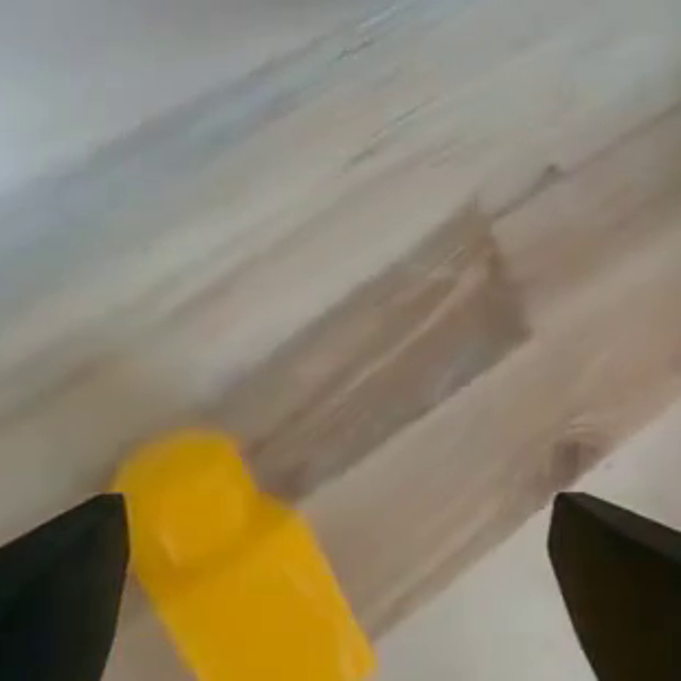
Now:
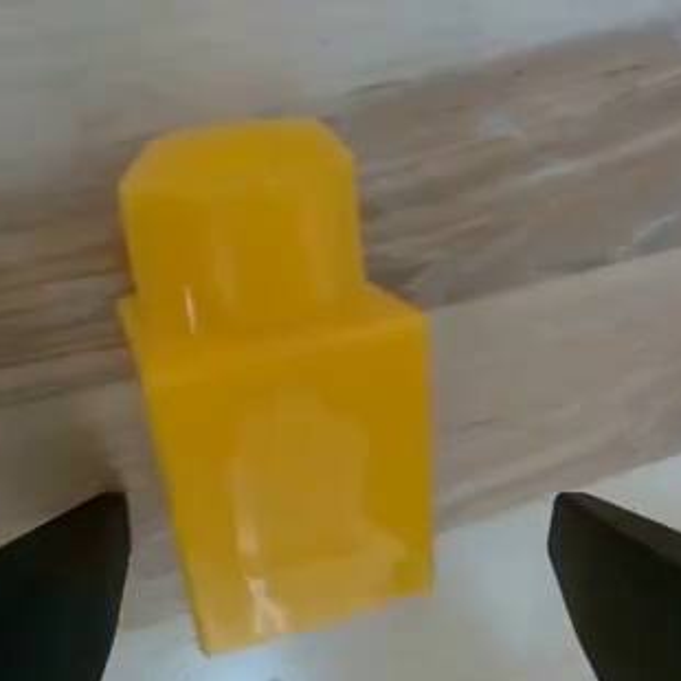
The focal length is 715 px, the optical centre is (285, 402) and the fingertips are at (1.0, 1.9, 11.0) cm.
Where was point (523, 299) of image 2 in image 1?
[383, 453]
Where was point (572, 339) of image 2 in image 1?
[431, 462]
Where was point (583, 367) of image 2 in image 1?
[448, 476]
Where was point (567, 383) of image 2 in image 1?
[443, 489]
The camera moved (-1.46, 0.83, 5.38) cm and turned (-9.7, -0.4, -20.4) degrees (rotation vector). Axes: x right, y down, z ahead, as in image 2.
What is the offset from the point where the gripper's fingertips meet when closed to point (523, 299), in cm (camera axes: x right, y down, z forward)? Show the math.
Same point in image 1: (383, 453)
Lens distortion: small
Corrected for the turn = (383, 453) rotated by (9.7, 0.4, 20.4) degrees = (385, 366)
Shift in x = 385 - 523 = -138 px
Pixels from centre = 385 - 285 = 100 px
Depth = (focal length * move right - pixels from centre * move ahead) / shift = (715 * (-1.46) - 100 * 5.38) / (-138) = (-1043.9 - 538) / (-138) = -1581.9 / (-138) = 11.5 cm
Right of the camera = (x - centre x) * depth / focal length = (523 - 285) * 11.5 / 715 = 3.8 cm
Down from the camera = (y - centre y) * depth / focal length = (299 - 402) * 11.5 / 715 = -1.7 cm
Offset = (right, down, depth) - fingertips = (3.8, -1.7, 11.5) - (1.0, 1.9, 11.0) = (2.8, -3.6, 0.5) cm
Is that point where the fingertips would close? no
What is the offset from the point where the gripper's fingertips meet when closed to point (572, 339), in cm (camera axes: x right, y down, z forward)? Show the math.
Same point in image 1: (431, 462)
Lens distortion: small
Corrected for the turn = (431, 462) rotated by (9.7, 0.4, 20.4) degrees = (427, 391)
Shift in x = 427 - 572 = -145 px
Pixels from centre = 427 - 285 = 142 px
Depth = (focal length * move right - pixels from centre * move ahead) / shift = (715 * (-1.46) - 142 * 5.38) / (-145) = (-1043.9 - 763.96) / (-145) = -1807.86 / (-145) = 12.5 cm
Right of the camera = (x - centre x) * depth / focal length = (572 - 285) * 12.5 / 715 = 5.0 cm
Down from the camera = (y - centre y) * depth / focal length = (339 - 402) * 12.5 / 715 = -1.1 cm
Offset = (right, down, depth) - fingertips = (5.0, -1.1, 12.5) - (1.0, 1.9, 11.0) = (4.0, -3.0, 1.5) cm
Is that point where the fingertips would close? no
